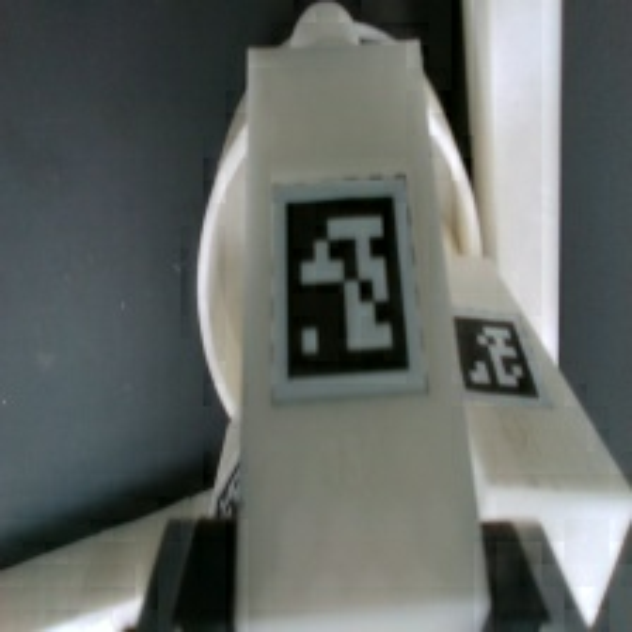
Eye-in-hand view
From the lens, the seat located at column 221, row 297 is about 172 millimeters away.
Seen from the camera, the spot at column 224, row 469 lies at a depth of 168 millimeters.
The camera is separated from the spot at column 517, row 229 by 152 millimeters.
